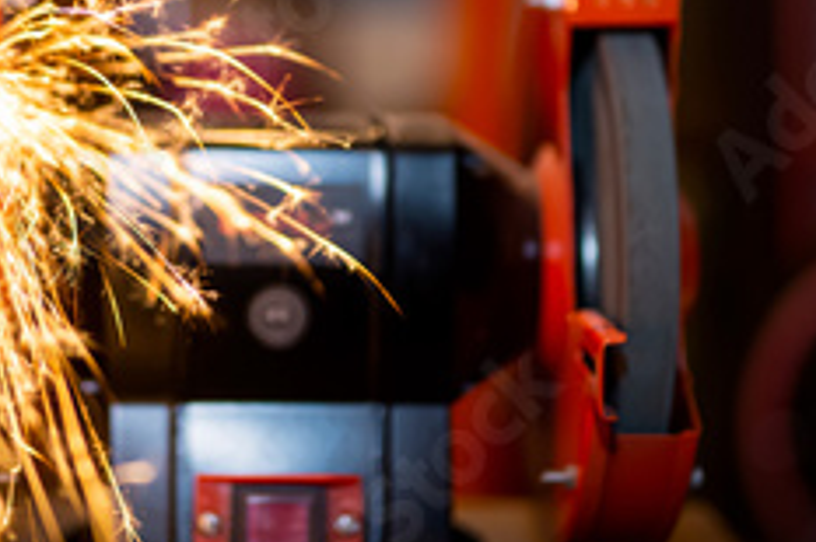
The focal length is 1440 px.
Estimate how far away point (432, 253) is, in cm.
48.0
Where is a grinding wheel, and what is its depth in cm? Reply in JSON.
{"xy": [628, 218], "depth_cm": 46.3}
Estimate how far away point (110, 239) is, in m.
0.468
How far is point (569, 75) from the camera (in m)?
0.498
